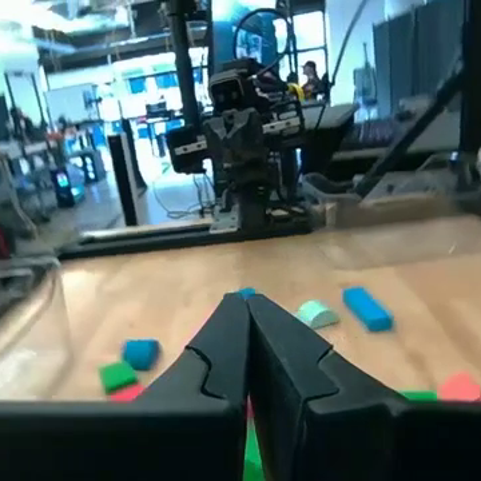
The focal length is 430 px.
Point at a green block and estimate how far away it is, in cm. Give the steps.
Location: (116, 373)
Endpoints: (101, 381), (133, 371)
Size in the image = √((133 − 101)² + (381 − 371)²) = 34 px
Actual size ≈ 2.9 cm
Distance = focal length × actual size / size in the image = 430 × 2.9 / 34 = 36.7 cm
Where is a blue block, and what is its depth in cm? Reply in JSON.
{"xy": [360, 302], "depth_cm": 46.6}
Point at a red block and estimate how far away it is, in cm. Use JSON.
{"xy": [458, 389], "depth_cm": 30.6}
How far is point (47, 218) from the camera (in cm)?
478.6
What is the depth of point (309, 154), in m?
1.094
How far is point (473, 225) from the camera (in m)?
0.660
